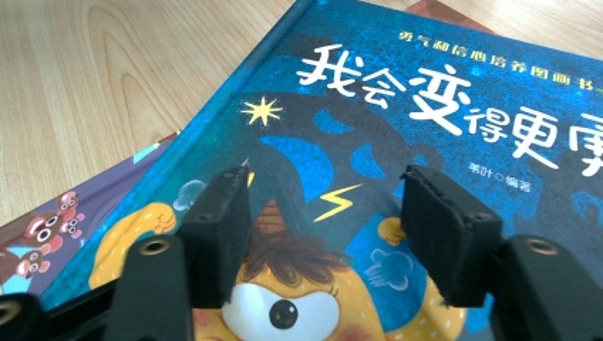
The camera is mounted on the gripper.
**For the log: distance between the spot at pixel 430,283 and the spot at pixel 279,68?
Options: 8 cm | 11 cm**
11 cm

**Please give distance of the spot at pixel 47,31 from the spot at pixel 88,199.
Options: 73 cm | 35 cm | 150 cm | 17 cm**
17 cm

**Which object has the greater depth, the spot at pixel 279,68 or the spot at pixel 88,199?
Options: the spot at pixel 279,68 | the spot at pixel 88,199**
the spot at pixel 279,68

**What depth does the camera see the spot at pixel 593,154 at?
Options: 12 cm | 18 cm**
12 cm

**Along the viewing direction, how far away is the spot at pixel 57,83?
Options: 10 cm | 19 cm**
19 cm

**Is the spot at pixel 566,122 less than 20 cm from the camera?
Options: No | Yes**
Yes

